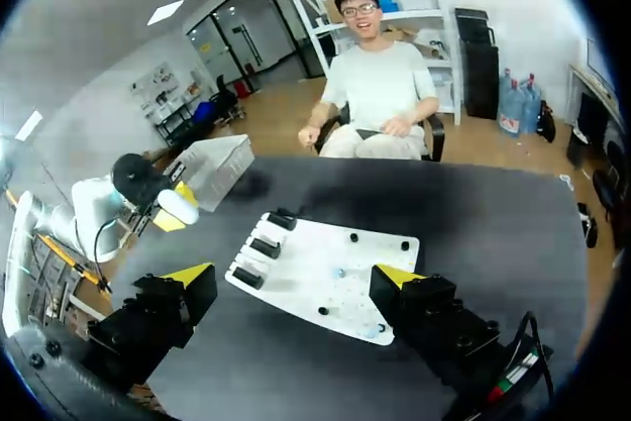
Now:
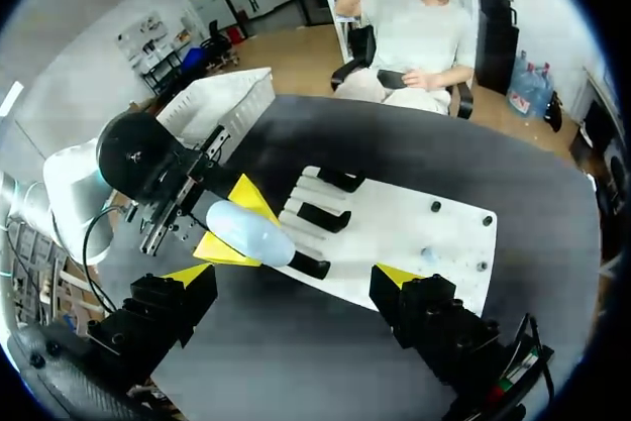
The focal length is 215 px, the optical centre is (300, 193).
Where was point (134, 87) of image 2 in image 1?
[148, 136]
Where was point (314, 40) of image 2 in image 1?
[314, 92]
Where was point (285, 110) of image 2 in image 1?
[259, 170]
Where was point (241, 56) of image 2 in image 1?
[247, 110]
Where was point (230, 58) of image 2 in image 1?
[237, 112]
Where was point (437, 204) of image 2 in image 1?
[354, 236]
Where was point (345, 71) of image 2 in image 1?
[325, 129]
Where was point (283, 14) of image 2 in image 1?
[285, 67]
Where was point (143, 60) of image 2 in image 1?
[156, 110]
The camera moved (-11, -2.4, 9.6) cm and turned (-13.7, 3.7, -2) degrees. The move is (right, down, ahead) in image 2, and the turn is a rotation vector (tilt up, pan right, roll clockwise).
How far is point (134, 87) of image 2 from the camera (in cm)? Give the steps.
In image 1: (148, 136)
Lens distortion: too large to triangulate
Depth by eye ~ 259.8 cm
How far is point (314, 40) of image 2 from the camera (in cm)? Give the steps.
In image 1: (314, 92)
Lens distortion: too large to triangulate
Depth by eye ~ 246.8 cm
